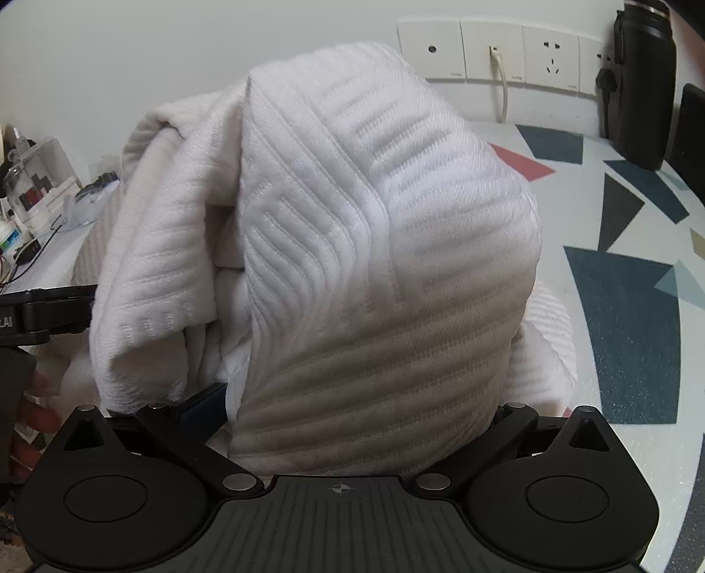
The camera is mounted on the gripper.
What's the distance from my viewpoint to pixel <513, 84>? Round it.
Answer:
About 0.34 m from the camera.
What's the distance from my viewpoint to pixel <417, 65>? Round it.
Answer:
About 0.37 m from the camera.
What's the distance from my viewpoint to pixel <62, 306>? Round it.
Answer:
About 0.11 m from the camera.
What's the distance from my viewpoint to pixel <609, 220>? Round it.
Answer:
About 0.22 m from the camera.
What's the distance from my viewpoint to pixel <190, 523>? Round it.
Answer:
About 0.04 m from the camera.
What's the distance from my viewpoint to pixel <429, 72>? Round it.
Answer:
About 0.37 m from the camera.
